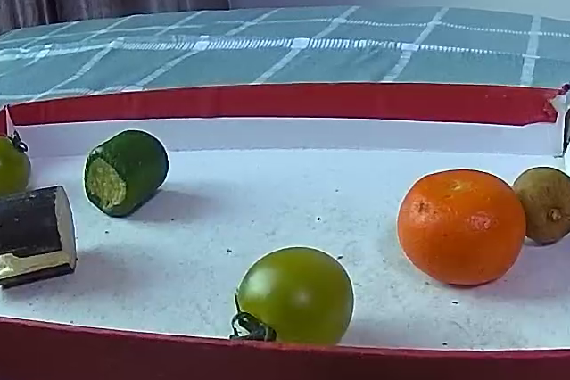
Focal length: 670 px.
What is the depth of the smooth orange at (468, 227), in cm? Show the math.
True size: about 4.4 cm
Opposite edges: (397, 227), (524, 227)
Size in pixels = 524 - 397 = 127 px
Depth = focal length * true size / size in pixels = 670 * 4.4 / 127 = 23.2 cm
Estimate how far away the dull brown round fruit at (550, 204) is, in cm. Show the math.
True size: about 2.8 cm
Opposite edges: (541, 167), (560, 239)
Size in pixels = sqrt((560 - 541)^2 + (239 - 167)^2) = 74 px
Depth = focal length * true size / size in pixels = 670 * 2.8 / 74 = 25.4 cm
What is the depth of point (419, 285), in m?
0.236
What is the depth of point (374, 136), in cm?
32.4
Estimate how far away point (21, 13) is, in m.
0.934
